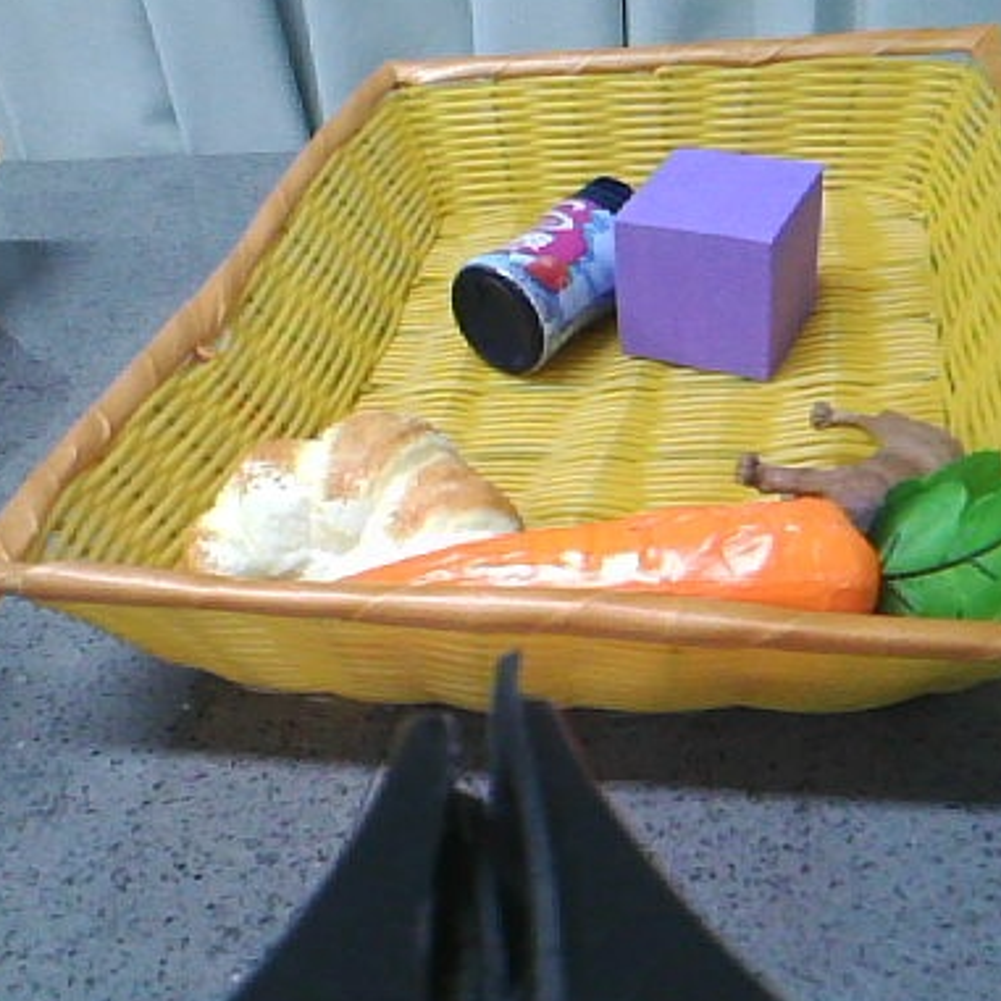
Nudging the carrot so it sits further from the image's vertical centre line means moving it which way, right or left?

right

From the middle of the image, which direction, right or left, should a sideways sweep go so that it meets the purple block located at (715,237) on its way to the border?

right

For a grab at the centre of this view, which way should the robot correct to get the carrot, right or left?

right

If the photo were rotated 90 degrees clockwise, which would be further right: the purple block located at (715,237) or the carrot?

the purple block

